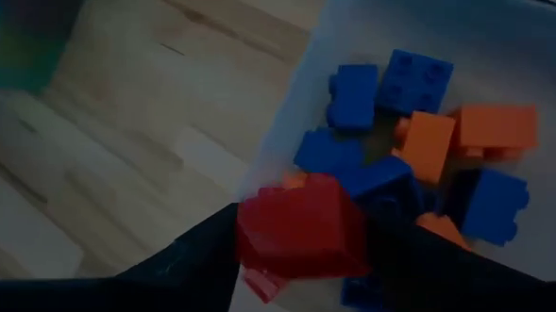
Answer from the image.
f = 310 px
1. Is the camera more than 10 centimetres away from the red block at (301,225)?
No
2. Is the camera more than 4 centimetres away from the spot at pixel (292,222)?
Yes
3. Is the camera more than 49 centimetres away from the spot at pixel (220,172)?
No
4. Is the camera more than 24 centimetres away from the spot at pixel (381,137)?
No
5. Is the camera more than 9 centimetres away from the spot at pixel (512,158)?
Yes
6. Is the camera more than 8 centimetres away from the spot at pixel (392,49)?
Yes
